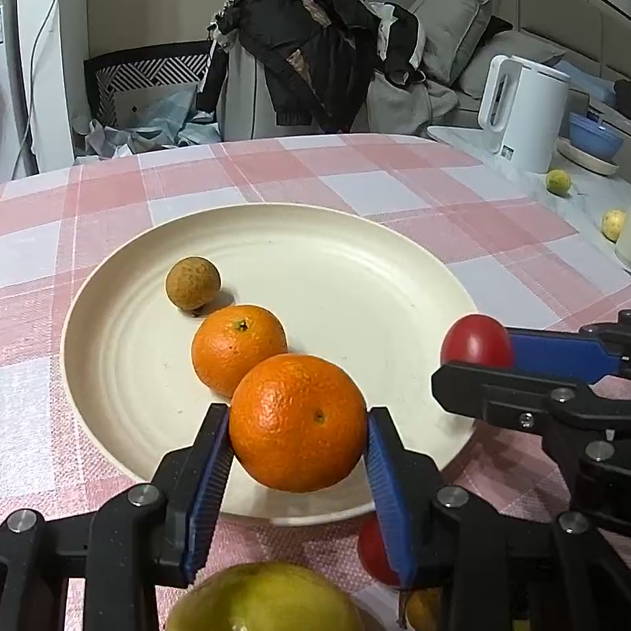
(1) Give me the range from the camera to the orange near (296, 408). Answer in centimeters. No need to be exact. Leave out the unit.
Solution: 10
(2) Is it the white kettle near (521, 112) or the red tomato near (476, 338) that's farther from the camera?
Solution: white kettle
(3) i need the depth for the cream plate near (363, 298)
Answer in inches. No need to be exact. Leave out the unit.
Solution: 9
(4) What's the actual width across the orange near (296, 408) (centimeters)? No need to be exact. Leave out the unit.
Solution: 4
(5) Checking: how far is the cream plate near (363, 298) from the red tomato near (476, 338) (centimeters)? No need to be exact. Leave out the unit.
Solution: 10
